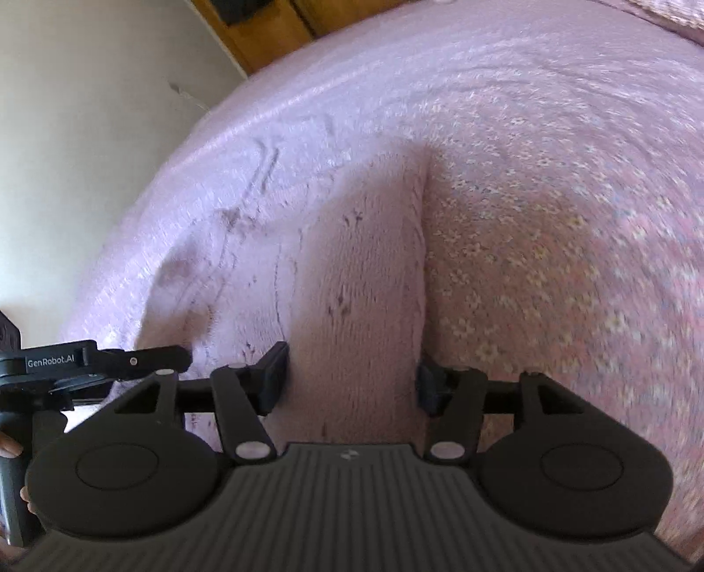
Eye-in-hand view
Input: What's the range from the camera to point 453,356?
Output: Approximately 17.5 cm.
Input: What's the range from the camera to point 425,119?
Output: Approximately 33.4 cm.
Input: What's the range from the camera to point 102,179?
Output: Approximately 164.9 cm.
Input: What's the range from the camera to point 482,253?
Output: Approximately 20.5 cm.
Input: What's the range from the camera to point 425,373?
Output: Approximately 10.3 cm.
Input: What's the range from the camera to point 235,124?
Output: Approximately 75.3 cm.
